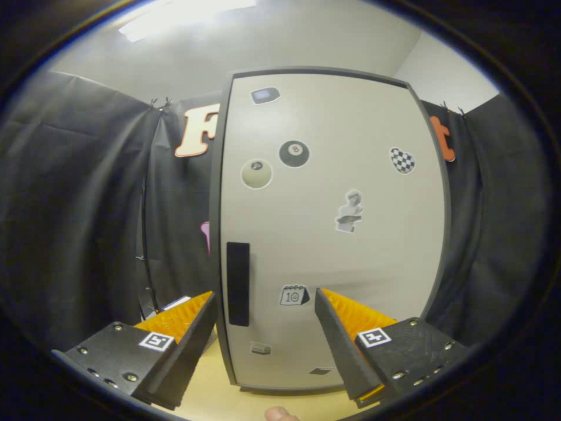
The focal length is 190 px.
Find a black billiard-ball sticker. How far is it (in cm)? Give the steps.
Position in the image: (293, 151)
Edges: (279, 154), (310, 154)
Span in pixels = 310 − 279 = 31 px
Real span ≈ 4.0 cm
Distance = focal length × real span / span in pixels = 190 × 4.0 / 31 = 24.5 cm
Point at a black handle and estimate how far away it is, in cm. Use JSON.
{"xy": [238, 249], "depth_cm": 24.3}
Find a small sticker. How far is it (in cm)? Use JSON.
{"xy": [295, 296], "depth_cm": 23.1}
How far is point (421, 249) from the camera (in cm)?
20.6
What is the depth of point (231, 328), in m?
0.241
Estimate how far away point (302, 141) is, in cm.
23.4
